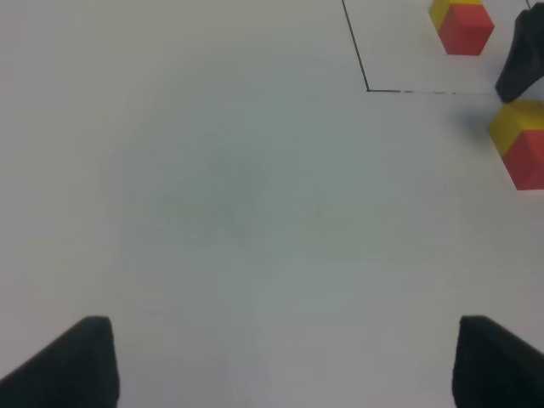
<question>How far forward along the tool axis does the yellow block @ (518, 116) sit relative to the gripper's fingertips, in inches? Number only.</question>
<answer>14.7</answer>
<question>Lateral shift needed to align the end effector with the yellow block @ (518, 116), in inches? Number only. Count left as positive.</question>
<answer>-8.8</answer>
